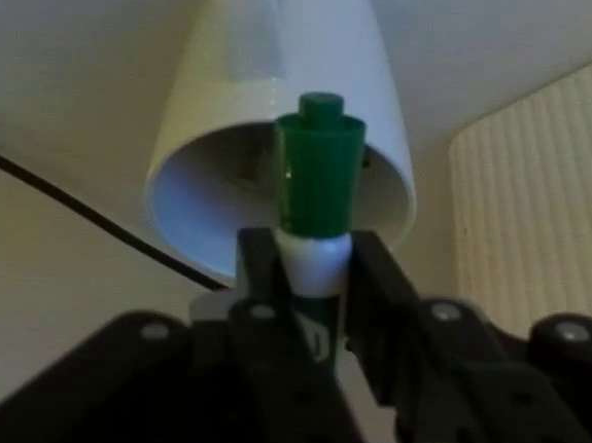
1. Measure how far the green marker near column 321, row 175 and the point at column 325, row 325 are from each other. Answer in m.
0.04 m
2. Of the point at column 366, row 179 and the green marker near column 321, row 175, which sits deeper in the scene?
The point at column 366, row 179
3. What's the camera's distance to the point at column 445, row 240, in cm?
43 cm
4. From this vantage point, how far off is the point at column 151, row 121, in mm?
360 mm
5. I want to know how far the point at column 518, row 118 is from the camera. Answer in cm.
34 cm
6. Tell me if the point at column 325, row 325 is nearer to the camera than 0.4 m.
Yep
